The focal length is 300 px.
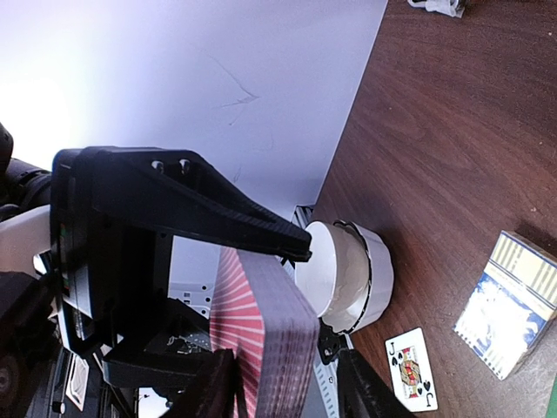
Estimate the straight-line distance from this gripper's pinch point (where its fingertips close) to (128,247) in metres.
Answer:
0.088

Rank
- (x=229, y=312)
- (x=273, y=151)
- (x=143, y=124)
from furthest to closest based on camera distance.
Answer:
(x=273, y=151)
(x=143, y=124)
(x=229, y=312)

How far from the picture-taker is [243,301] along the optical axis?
81mm

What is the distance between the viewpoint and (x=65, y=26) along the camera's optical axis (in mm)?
321

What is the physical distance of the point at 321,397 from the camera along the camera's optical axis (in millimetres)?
411

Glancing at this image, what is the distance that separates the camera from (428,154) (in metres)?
0.278

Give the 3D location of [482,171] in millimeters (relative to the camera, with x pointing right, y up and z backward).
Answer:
(170, 30, -211)

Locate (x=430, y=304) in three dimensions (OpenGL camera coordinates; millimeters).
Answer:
(143, -95, -253)

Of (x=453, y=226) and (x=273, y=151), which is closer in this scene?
(x=453, y=226)

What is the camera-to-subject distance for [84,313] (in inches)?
4.29

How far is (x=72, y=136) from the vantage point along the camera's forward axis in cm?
43.9

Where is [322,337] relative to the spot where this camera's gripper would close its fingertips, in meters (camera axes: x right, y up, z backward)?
(0.060, -0.148, -0.335)

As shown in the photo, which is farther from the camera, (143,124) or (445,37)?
(143,124)

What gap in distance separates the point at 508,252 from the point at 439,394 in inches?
6.09

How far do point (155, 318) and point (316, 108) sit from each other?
1.415 feet

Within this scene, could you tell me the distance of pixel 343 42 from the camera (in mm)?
419

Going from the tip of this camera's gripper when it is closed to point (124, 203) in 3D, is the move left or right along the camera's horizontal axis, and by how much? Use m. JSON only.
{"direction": "left", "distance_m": 0.055}

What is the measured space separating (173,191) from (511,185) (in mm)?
233

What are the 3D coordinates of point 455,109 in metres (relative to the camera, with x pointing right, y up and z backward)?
(0.167, 0.094, -0.242)

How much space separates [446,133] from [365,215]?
0.161 metres

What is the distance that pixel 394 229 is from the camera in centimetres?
32.2

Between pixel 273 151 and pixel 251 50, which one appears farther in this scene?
pixel 273 151

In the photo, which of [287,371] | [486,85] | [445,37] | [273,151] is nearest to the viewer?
[287,371]

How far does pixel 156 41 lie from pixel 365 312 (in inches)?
18.56

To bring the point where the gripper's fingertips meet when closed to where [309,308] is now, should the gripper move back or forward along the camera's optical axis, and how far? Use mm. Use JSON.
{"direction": "back", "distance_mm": 23}

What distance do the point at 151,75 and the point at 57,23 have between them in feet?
0.655

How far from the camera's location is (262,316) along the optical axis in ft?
0.204
